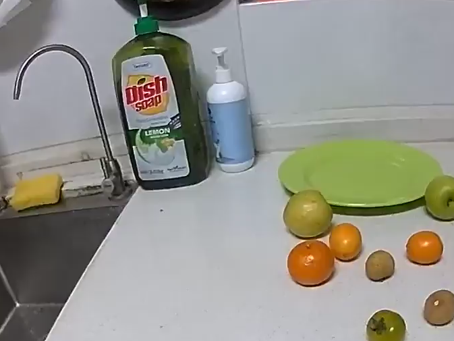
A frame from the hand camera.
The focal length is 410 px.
Query: From the camera's view, which side of the green fruit at (306, 215) should I push, left or right, to slide it away from the green apple at (444, 194)?
Result: right
Query: Which way should the camera pan to bring the green apple at (444, 194) to the centre of the view, left or right?
Result: right
Query: If this photo were placed immediately to the left of another photo, would the green fruit at (306, 215) be closer to the join than to this photo's outer edge?
Result: yes
